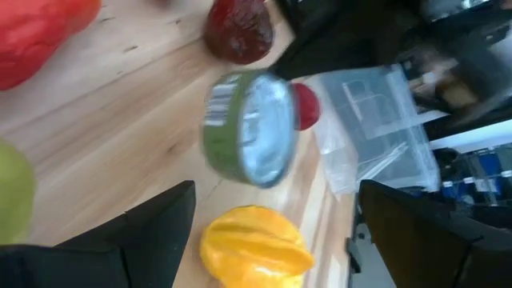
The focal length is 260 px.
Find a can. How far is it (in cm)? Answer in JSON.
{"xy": [251, 115], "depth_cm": 16.0}
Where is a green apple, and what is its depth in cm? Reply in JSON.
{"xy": [17, 173], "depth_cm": 8.9}
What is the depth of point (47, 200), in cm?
14.1
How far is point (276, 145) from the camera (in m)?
0.18
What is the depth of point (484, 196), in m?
3.30
